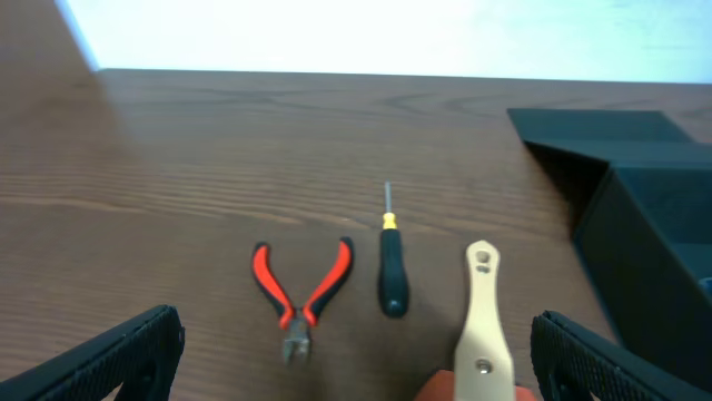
Does the pliers @ column 297, row 324 lie closer than 14 inches to the tips of the claw?
Answer: yes
